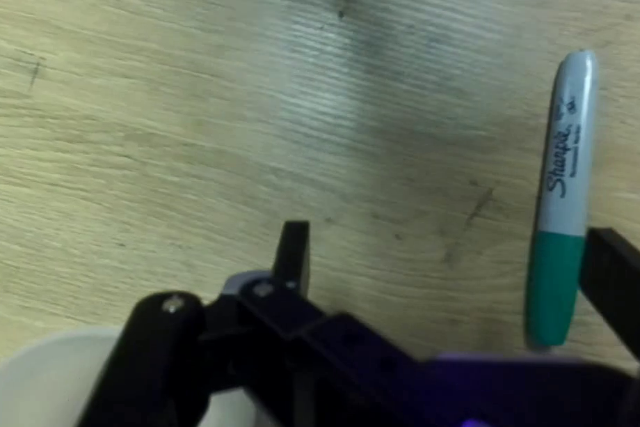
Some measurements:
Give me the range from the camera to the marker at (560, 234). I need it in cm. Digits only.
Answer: 22.9
